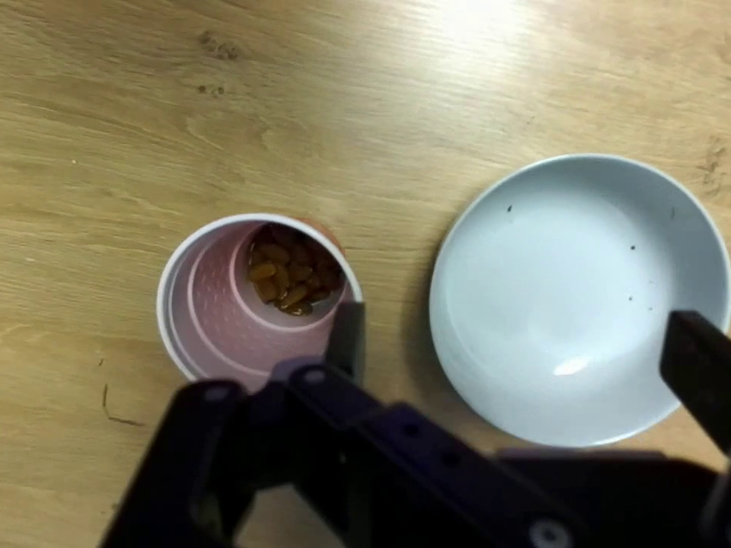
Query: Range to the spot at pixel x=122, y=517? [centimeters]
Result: 8.2
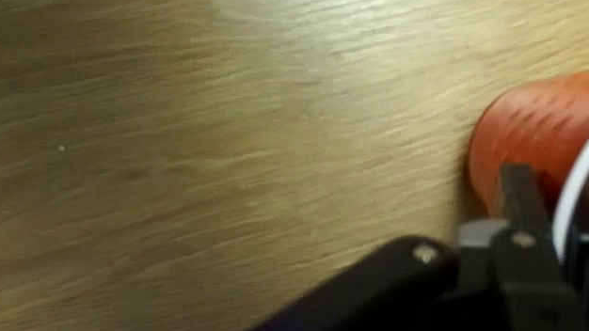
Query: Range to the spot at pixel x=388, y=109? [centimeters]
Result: 27.4
